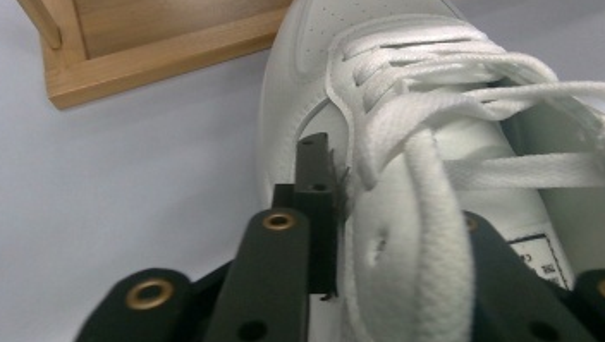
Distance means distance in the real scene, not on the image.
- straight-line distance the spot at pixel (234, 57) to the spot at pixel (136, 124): 0.065 meters
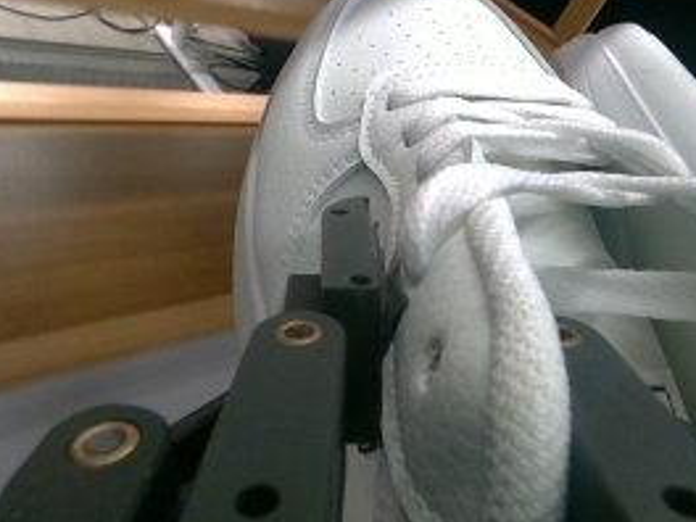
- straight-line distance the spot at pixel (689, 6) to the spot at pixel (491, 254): 1.270 meters
